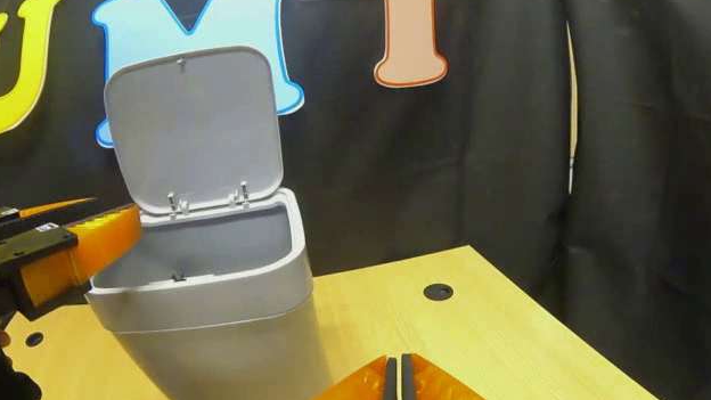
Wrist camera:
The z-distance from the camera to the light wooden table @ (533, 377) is 38.0 centimetres.
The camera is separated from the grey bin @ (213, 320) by 24.0 centimetres.
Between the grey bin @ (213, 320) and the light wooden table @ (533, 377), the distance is 39.6 centimetres.
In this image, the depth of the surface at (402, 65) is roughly 59.6 centimetres.
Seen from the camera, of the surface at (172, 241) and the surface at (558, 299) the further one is the surface at (558, 299).
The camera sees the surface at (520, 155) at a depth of 66.0 centimetres.
